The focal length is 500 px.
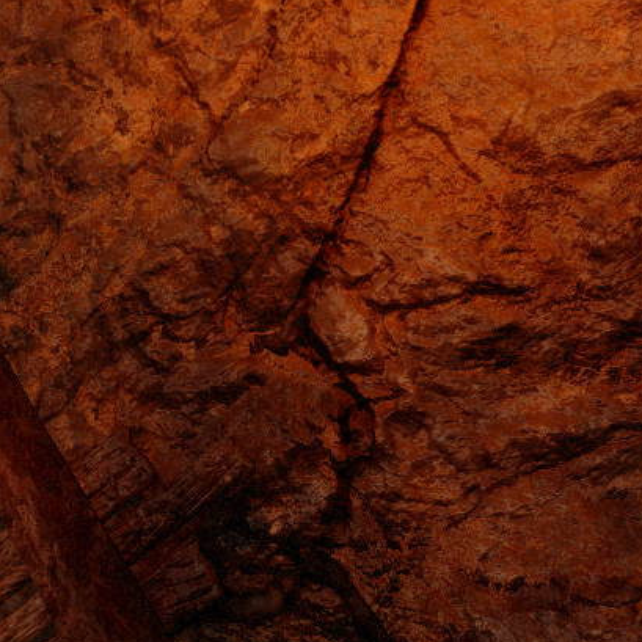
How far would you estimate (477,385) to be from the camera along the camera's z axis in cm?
177

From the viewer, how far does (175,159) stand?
7.09ft

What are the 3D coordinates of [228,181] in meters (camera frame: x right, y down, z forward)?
(-0.38, -0.56, 2.04)

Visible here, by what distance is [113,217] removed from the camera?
222 centimetres

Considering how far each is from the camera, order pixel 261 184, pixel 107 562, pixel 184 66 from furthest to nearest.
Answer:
pixel 184 66
pixel 261 184
pixel 107 562

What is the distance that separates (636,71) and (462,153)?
0.59 meters

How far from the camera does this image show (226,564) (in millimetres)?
2040

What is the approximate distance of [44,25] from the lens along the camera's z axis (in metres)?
2.40

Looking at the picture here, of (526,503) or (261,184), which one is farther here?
(261,184)

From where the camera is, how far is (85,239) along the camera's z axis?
2.24m

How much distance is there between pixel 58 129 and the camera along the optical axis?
2.34 m

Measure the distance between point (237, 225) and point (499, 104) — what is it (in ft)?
3.36

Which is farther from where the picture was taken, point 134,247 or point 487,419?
point 134,247

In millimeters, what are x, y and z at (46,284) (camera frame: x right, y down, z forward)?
(-1294, -166, 2313)

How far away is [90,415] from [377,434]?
1272mm

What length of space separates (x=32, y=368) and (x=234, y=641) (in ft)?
5.06

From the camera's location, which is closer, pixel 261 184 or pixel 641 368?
pixel 641 368

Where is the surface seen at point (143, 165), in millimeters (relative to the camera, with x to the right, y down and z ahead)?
(-787, -682, 2209)

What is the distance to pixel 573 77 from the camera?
5.46 feet

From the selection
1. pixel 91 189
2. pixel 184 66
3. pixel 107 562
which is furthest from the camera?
pixel 91 189

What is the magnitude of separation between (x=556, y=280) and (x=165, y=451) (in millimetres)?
1619

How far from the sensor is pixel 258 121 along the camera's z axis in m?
1.97

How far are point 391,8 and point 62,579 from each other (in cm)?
227
